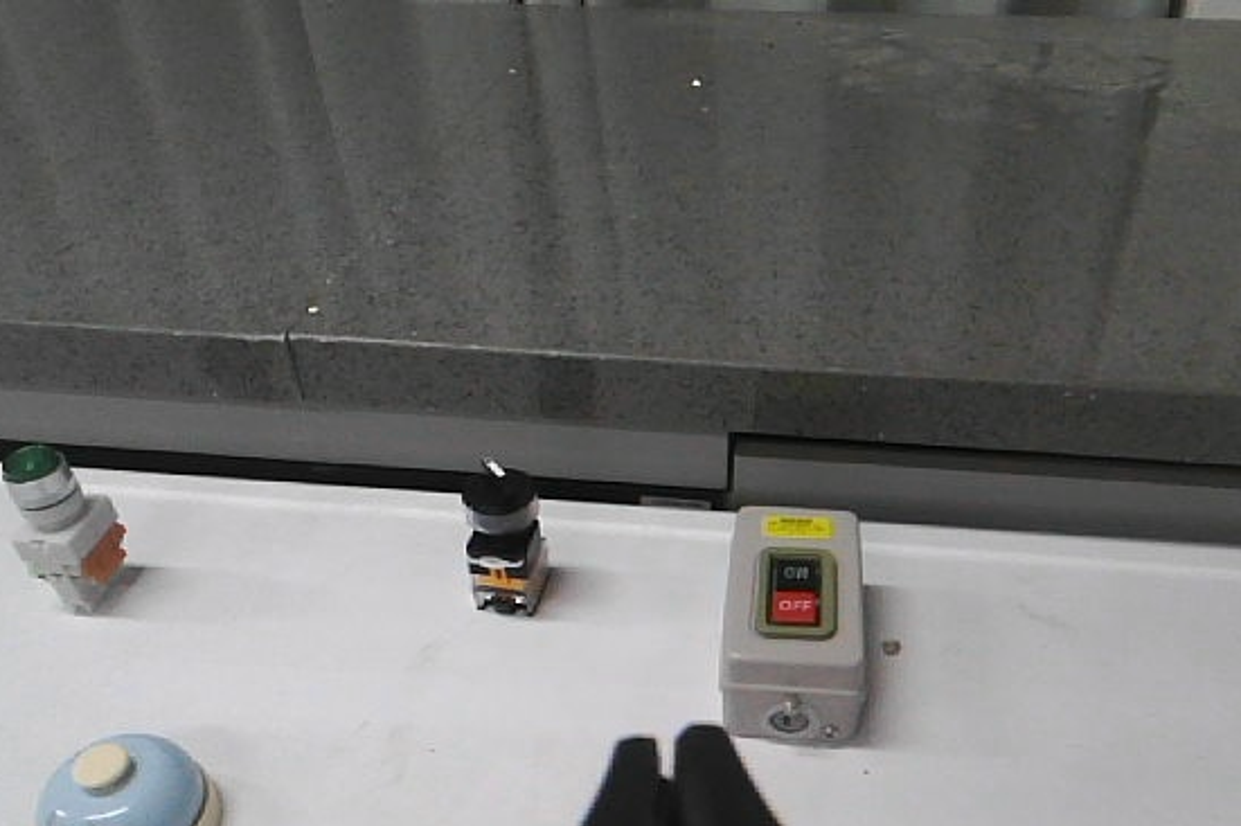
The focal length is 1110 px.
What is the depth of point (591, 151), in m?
0.748
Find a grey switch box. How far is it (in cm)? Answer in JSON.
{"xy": [791, 651], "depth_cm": 44.3}
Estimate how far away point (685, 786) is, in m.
0.098
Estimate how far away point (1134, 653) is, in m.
0.507
